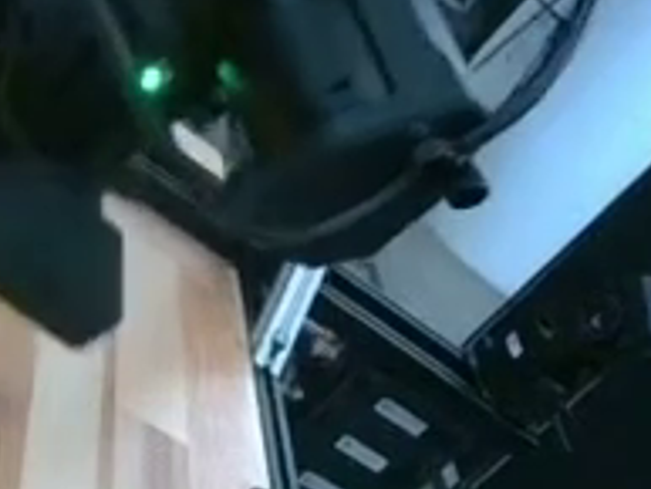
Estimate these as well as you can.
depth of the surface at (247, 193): 312 millimetres
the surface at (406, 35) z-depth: 310 millimetres
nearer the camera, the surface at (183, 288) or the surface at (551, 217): the surface at (183, 288)
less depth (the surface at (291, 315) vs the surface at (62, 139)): the surface at (62, 139)
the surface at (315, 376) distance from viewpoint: 790 millimetres
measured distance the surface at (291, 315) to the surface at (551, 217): 3294 millimetres
